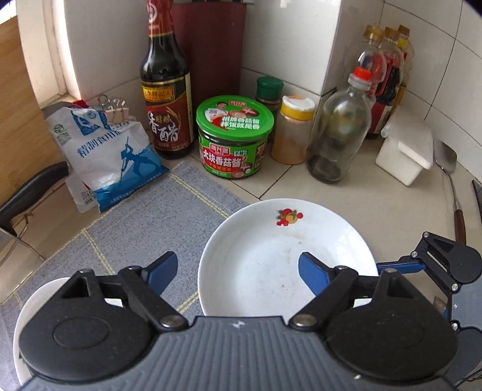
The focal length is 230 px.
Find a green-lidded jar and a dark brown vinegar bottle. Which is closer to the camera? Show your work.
Green-lidded jar: at (235, 125), depth ≈ 26.4 cm
Dark brown vinegar bottle: at (164, 67), depth ≈ 22.8 cm
Comparison: 22.8 < 26.4
Answer: dark brown vinegar bottle
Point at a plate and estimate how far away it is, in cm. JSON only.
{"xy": [248, 275], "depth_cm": 22.4}
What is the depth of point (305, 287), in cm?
21.2
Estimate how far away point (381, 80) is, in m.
0.265
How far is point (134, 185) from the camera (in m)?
0.271
